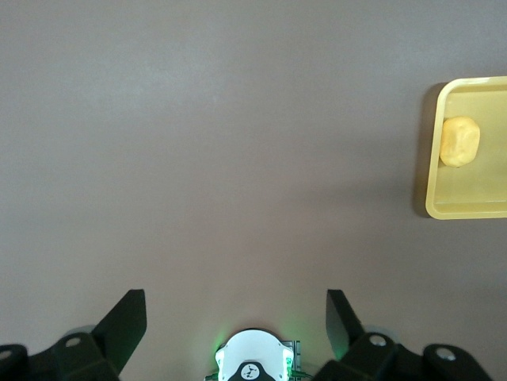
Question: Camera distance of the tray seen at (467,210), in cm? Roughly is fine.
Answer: Estimated at 60 centimetres.

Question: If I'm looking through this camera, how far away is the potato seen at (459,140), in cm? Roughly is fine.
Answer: I'd say 53 centimetres.

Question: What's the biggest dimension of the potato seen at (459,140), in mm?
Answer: It's about 89 millimetres long.

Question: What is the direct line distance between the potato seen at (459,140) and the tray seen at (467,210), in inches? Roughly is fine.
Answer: I get 6 inches.

